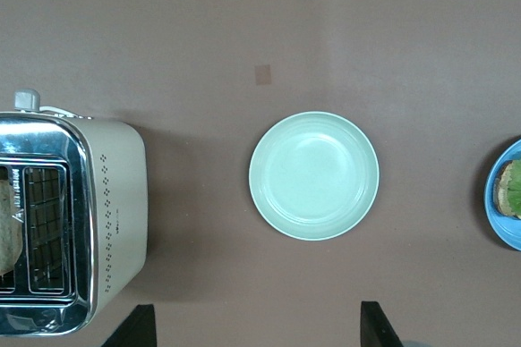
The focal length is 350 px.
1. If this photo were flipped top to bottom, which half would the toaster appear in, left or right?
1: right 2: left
2
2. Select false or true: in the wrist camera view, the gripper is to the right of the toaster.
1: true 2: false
1
